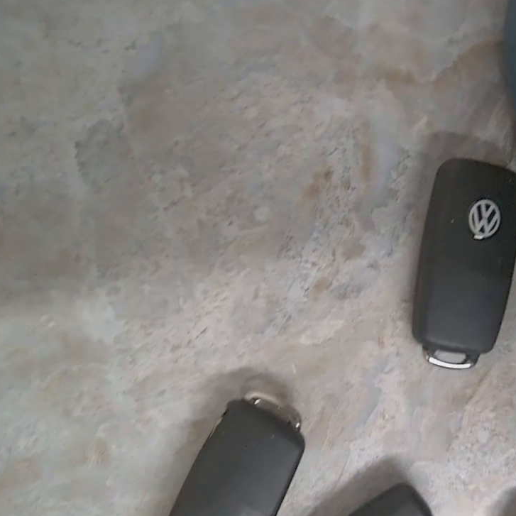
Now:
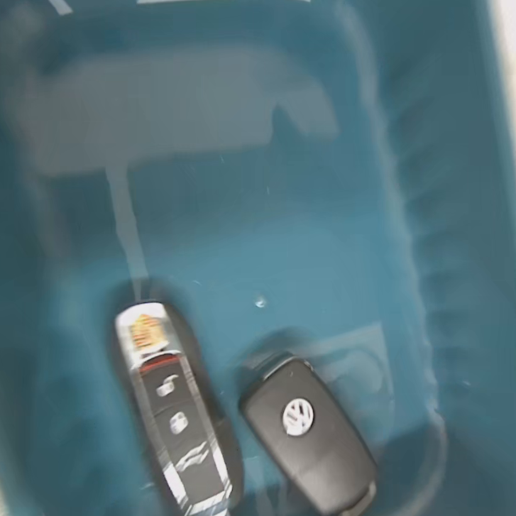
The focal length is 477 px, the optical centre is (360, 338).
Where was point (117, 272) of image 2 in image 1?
out of view
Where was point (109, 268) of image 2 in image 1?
out of view
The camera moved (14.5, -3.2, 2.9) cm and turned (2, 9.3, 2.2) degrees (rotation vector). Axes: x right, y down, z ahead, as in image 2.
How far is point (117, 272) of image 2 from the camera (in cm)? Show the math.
Same point in image 1: out of view, so can't triangulate
Depth by eye: about 16.6 cm
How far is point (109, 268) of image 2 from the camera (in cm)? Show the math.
Same point in image 1: out of view, so can't triangulate
Depth by eye: about 16.5 cm
